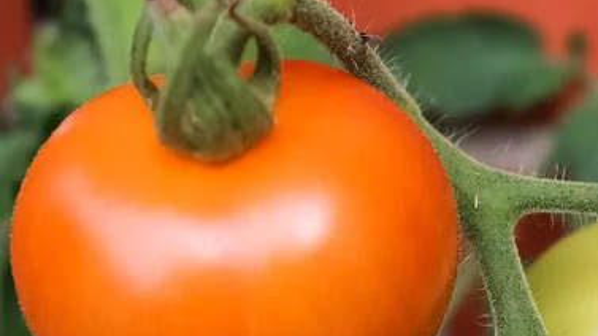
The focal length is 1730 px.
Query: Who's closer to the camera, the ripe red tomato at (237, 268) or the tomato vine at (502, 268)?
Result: the ripe red tomato
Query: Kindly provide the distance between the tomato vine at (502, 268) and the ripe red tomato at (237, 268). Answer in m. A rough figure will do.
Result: 0.05 m
